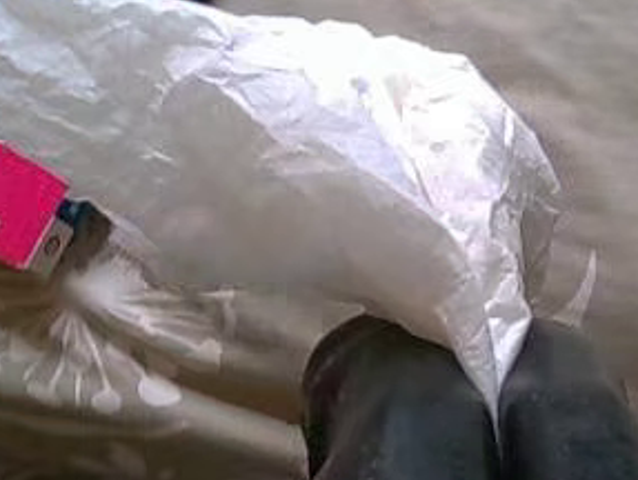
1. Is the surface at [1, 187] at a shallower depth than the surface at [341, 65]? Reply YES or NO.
NO
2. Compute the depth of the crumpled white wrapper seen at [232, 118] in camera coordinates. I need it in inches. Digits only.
4
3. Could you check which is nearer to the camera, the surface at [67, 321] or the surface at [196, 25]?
surface at [196, 25]
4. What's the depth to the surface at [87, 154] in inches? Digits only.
4
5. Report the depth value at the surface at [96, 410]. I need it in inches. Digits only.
11
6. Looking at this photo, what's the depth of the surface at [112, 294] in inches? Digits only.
11
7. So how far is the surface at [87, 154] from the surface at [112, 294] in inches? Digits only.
7
